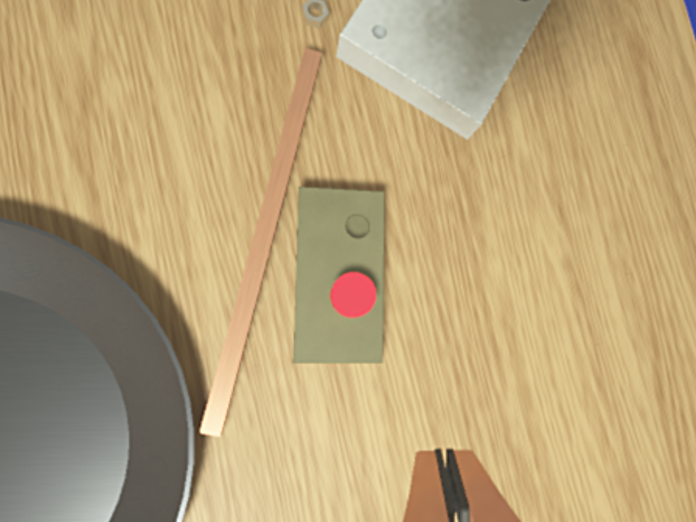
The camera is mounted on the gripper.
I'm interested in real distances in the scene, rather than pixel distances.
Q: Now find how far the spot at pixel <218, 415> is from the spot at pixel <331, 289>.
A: Around 10.1cm
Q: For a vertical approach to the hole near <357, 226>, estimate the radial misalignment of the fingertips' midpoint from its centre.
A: Around 9.5cm
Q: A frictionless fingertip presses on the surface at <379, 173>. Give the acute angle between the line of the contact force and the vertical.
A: Around 0 deg
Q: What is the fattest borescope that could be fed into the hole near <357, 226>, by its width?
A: Around 1.6cm
